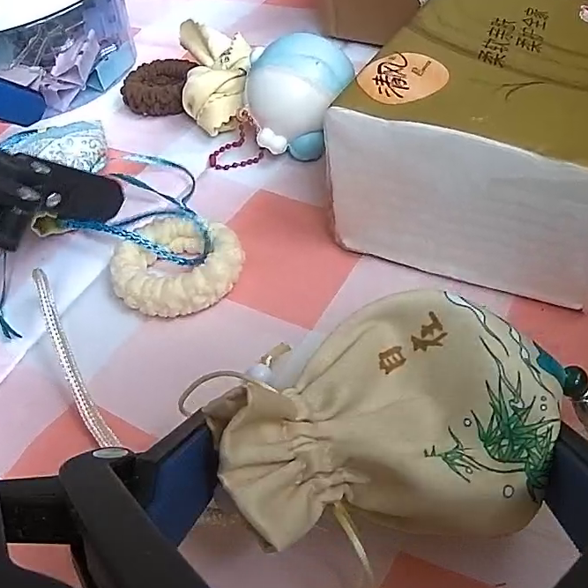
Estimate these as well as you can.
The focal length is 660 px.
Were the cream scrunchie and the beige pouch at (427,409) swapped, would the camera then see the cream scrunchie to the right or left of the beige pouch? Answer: Right.
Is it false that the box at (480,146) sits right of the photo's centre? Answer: No.
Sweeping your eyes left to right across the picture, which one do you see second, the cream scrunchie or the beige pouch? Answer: The beige pouch.
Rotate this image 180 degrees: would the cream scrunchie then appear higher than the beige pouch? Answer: No.
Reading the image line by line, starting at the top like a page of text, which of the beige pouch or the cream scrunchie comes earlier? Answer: The cream scrunchie.
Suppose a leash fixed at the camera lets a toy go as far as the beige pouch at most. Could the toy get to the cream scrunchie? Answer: No.
